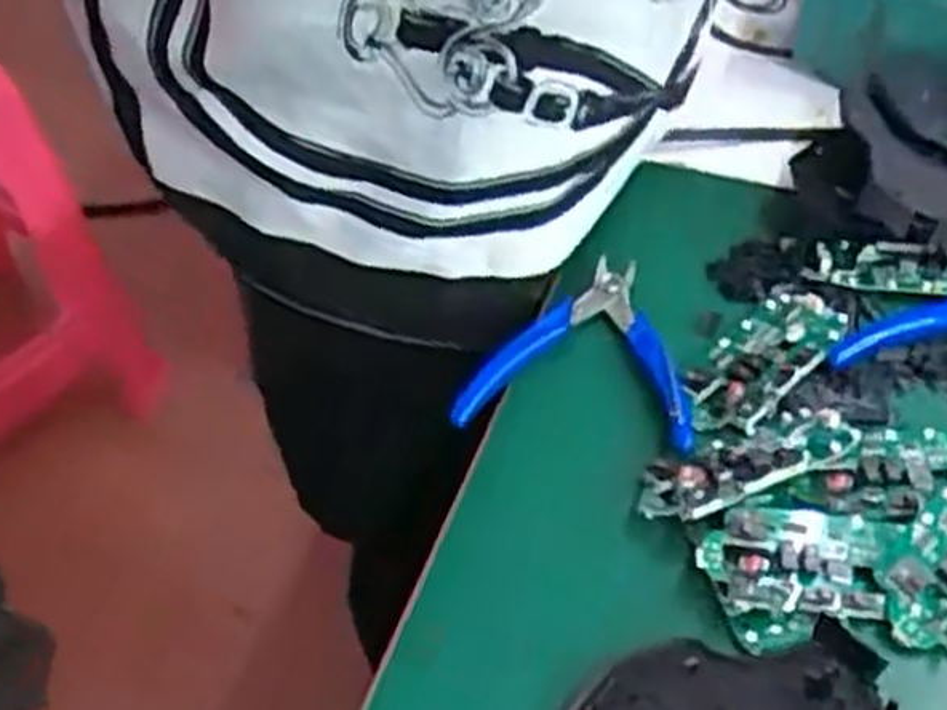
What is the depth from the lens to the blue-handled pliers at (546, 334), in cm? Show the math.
Edge pixels: (450, 410), (692, 410)
True span across the line of sight ≈ 11.3 cm
Span in pixels = 692 - 450 = 242 px
Focal length ≈ 1180 px
Distance from the camera = focal length · true span / span in pixels = 1180 · 11.3 / 242 = 55.1 cm
